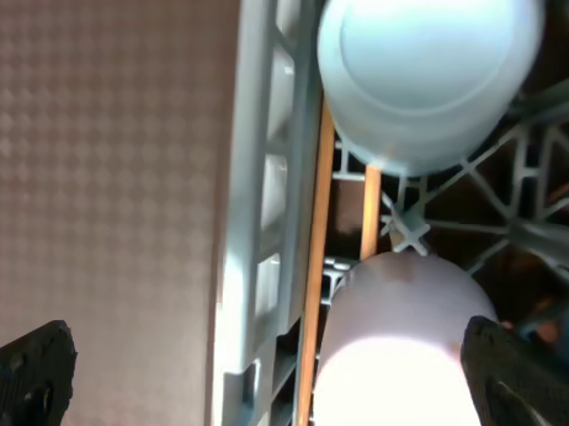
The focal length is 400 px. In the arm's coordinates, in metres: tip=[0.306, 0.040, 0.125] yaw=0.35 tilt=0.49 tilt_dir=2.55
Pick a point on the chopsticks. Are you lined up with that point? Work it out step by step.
Chopsticks: pixel (318, 234)
Spot straight below the gripper: (327, 265)
Error right in the picture ≈ -0.005 m
Error up in the picture ≈ 0.017 m
Picture right, in the arm's axes = (cos(yaw), sin(yaw)) = (cos(0.35), sin(0.35)) = (0.939, 0.343)
Picture up, in the arm's axes = (-sin(yaw), cos(yaw)) = (-0.343, 0.939)
Move = error right * picture right + error up * picture up = -0.005 * (0.939, 0.343) + 0.017 * (-0.343, 0.939) = (-0.011, 0.014) m
Target = tip + move = (0.306, 0.040) + (-0.011, 0.014) = (0.295, 0.054) m
Length of the move = sqrt((-0.011)^2 + 0.014^2) = 0.018 m
Lined up (within 0.02 m)? 0.018 < 0.02, so yes
